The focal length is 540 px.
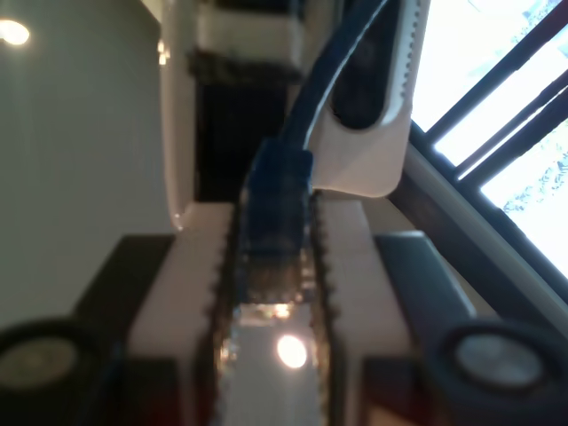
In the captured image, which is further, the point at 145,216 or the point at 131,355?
the point at 145,216

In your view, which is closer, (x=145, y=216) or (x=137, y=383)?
(x=137, y=383)

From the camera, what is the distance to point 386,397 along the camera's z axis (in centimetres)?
7.0

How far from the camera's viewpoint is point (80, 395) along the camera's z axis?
68 mm

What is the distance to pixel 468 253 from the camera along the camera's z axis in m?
2.092

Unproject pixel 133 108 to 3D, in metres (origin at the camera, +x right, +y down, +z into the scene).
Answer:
(-0.511, -0.372, 1.870)

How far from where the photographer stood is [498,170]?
2.076m

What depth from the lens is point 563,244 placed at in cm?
214.3

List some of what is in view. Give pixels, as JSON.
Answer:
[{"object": "cable", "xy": [276, 214]}]

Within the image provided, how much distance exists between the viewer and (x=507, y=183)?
6.871ft

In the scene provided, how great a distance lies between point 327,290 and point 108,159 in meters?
1.853

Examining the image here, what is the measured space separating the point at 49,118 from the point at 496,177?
1624 mm

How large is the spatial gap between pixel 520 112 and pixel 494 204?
359 millimetres

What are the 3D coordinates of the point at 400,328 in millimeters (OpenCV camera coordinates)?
(17, 16, 79)

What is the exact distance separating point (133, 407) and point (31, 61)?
1928 mm

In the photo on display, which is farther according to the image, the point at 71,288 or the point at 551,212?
the point at 551,212

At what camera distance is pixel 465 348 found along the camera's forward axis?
2.79 inches

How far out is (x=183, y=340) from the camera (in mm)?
78
